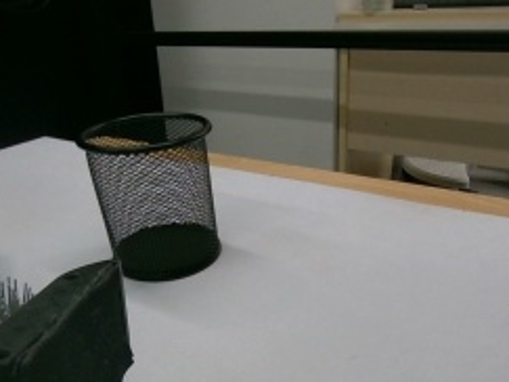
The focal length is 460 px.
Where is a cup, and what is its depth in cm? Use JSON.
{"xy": [145, 147], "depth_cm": 27.1}
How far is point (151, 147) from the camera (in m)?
0.273
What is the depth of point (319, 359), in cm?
24.5
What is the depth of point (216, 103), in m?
1.720
